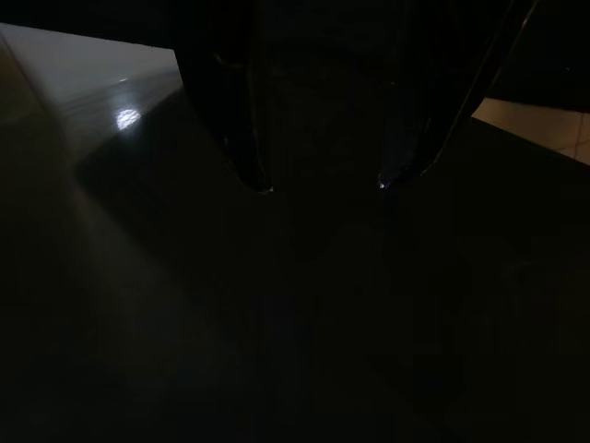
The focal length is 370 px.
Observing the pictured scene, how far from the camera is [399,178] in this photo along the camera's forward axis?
0.322 ft

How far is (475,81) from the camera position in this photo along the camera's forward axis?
0.069 metres

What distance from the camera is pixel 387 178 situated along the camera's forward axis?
0.340 feet

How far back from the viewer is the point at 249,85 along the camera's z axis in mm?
70
